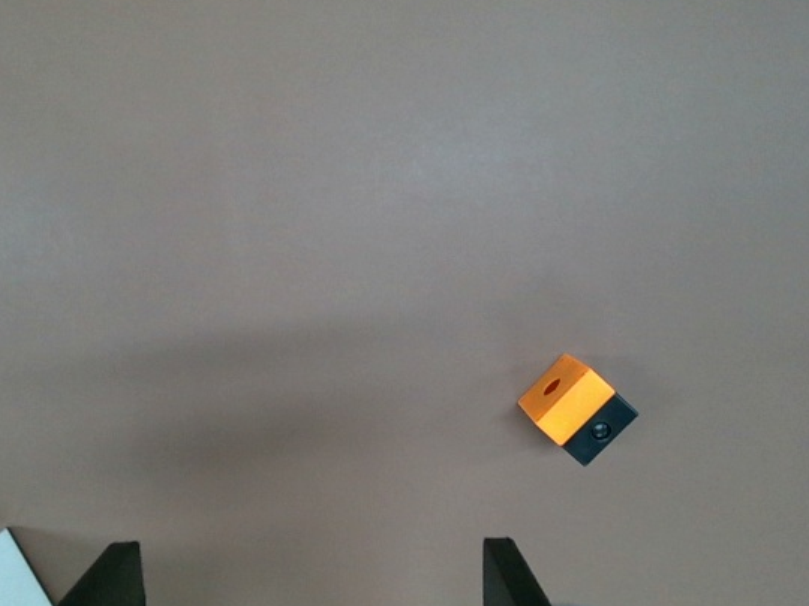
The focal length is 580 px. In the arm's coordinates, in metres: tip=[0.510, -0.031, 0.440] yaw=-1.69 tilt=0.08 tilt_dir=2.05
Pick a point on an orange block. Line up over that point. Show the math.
Orange block: pixel (576, 406)
Spot straight below the gripper: (364, 327)
Gap right in the picture ~ 0.196 m
Gap up in the picture ~ -0.064 m
Picture right, in the arm's axes = (cos(yaw), sin(yaw)) = (cos(-1.69), sin(-1.69)) = (-0.119, -0.993)
Picture up, in the arm's axes = (-sin(yaw), cos(yaw)) = (0.993, -0.119)
Move = gap right * picture right + gap up * picture up = 0.196 * (-0.119, -0.993) + (-0.064) * (0.993, -0.119) = (-0.087, -0.187) m
Target = tip + move = (0.510, -0.031) + (-0.087, -0.187) = (0.423, -0.218) m
Distance to move = sqrt((-0.087)**2 + (-0.187)**2) = 0.206 m
Already lined up (within 0.02 m)? 0.206 >= 0.02, so no
